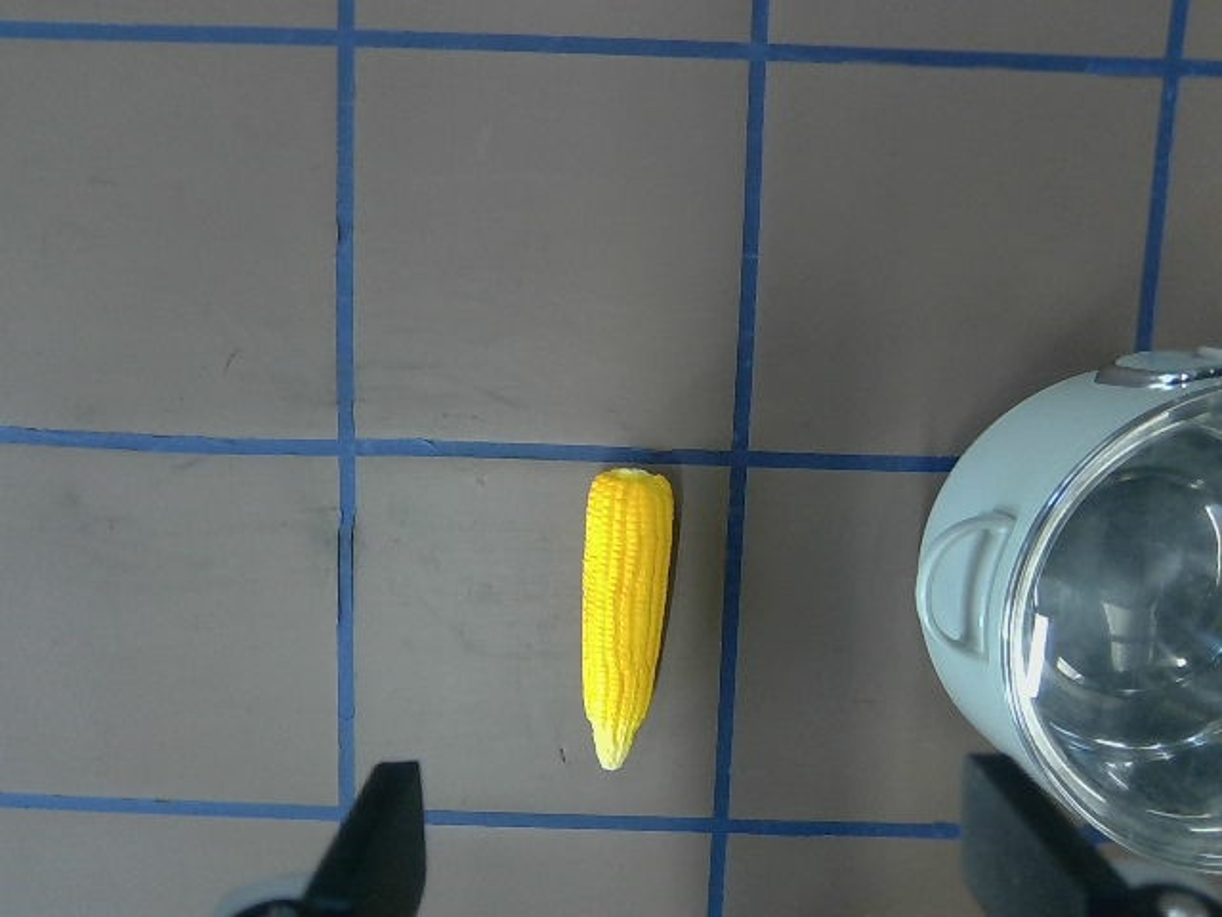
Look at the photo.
If the lid @ column 1114, row 612 gets towed away from the middle of the image, which side goes first, left or right?
Answer: right
Suppose the lid @ column 1114, row 612 leans over sideways onto the corn @ column 631, row 511. Which side of the lid @ column 1114, row 612 should be propped, right or left, camera's view?
Answer: left
